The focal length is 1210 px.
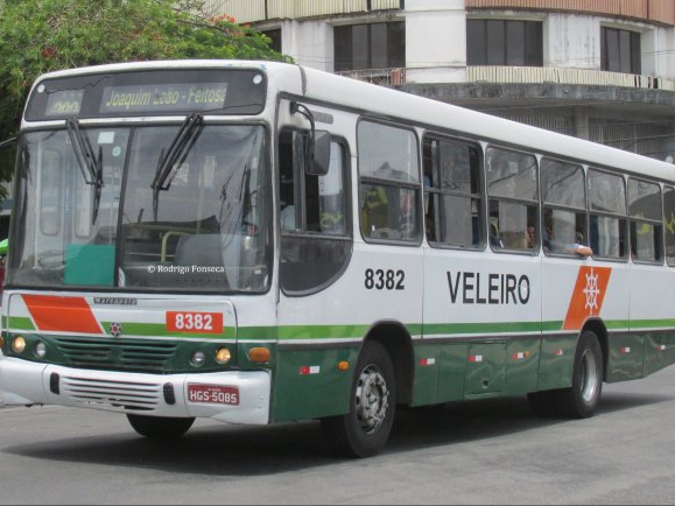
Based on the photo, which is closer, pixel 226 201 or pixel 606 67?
pixel 226 201

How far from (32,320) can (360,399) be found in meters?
2.79

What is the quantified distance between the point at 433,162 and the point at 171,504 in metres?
4.80

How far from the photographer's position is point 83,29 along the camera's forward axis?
19.9 m

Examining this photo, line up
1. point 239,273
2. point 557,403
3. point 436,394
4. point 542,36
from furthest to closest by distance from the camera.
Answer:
point 542,36, point 557,403, point 436,394, point 239,273

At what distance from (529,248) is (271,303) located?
4.89 m

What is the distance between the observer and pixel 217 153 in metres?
9.21

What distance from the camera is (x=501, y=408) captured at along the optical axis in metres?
15.6

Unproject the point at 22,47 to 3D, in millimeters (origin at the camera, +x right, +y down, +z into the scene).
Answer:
(-5171, -3380, 19749)

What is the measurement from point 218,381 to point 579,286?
21.4 feet

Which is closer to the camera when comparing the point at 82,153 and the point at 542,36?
the point at 82,153

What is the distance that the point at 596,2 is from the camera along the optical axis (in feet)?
118

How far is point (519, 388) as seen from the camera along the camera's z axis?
12.8 m

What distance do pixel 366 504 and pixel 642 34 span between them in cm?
3247

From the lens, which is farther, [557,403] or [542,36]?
[542,36]

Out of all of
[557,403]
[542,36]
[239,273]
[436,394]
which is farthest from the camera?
[542,36]

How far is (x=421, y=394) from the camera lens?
10984 millimetres

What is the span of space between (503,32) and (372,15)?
389cm

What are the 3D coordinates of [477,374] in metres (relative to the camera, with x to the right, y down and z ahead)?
(1.39, 1.21, 12.01)

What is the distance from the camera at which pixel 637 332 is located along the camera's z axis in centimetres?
1581

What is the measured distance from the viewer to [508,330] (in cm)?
1263

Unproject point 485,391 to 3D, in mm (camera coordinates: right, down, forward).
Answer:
(1492, 1393, 12163)

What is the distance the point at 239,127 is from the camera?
9205 mm
